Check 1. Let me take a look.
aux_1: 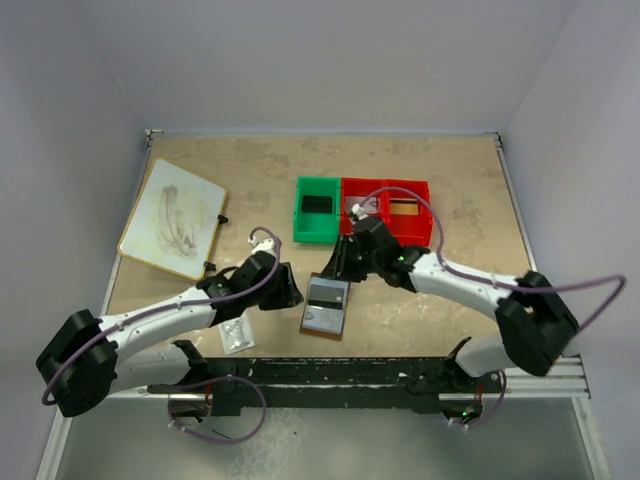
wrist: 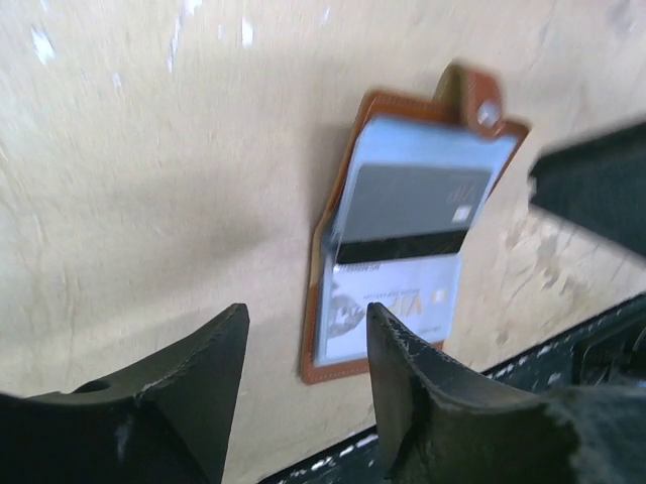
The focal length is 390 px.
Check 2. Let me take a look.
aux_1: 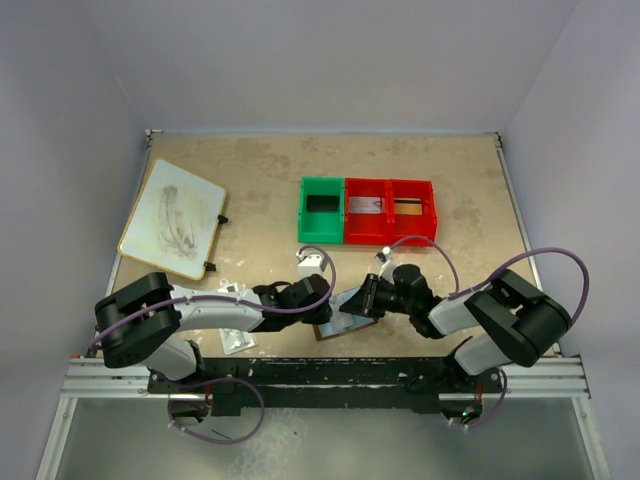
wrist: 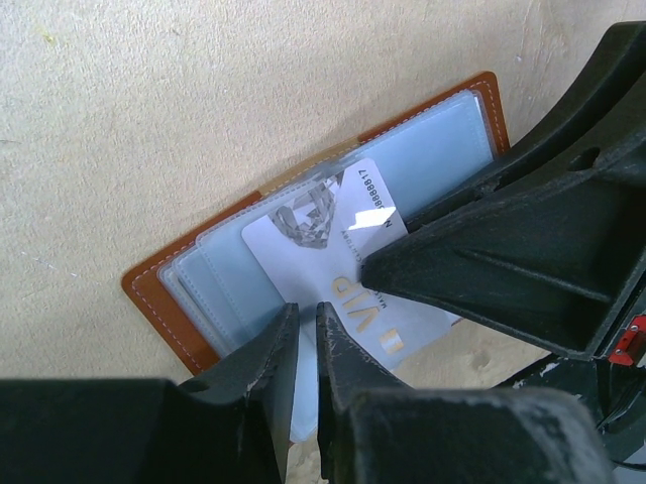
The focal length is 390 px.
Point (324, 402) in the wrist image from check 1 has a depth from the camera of 23.2 cm.
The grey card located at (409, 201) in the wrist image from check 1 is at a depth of 19.3 cm.
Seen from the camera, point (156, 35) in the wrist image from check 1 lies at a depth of 14.4 cm.
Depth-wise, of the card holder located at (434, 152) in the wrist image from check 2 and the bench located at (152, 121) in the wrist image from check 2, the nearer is the bench.
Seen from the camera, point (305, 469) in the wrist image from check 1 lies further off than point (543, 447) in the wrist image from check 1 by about 19.8 cm.
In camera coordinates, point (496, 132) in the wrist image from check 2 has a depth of 18.2 cm.
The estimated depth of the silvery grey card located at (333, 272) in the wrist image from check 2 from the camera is 15.1 cm.
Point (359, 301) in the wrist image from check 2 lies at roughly 15.8 cm from the camera.
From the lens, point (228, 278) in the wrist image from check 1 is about 18.3 cm away.
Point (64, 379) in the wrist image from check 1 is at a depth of 16.0 cm.
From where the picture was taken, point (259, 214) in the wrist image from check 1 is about 18.2 cm away.
